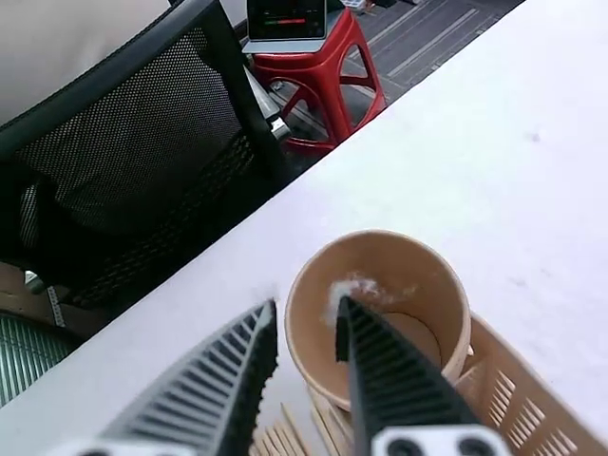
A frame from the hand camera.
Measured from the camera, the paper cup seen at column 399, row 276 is 0.234 meters away.
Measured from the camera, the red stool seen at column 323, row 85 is 1.321 meters away.
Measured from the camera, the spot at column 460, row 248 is 0.392 meters away.
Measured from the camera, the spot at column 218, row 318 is 0.437 meters away.
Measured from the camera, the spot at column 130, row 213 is 0.681 meters away.
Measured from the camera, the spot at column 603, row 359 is 0.308 meters away.
